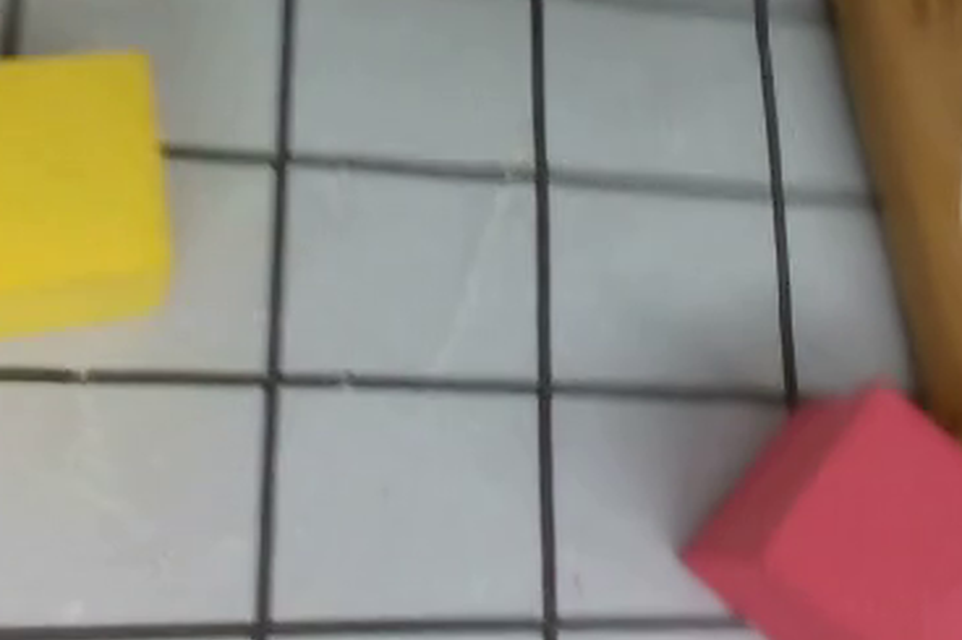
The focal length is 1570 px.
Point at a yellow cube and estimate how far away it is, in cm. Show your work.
Position in the image: (37, 150)
Edges: (25, 60), (51, 328)
Span in pixels = √((51 - 25)² + (328 - 60)²) = 269 px
True span ≈ 4.6 cm
Depth = focal length × true span / span in pixels = 1570 × 4.6 / 269 = 26.8 cm
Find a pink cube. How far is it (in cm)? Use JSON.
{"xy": [837, 547], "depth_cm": 26.0}
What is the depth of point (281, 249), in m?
0.290
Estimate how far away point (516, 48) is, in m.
0.319
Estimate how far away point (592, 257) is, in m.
0.306
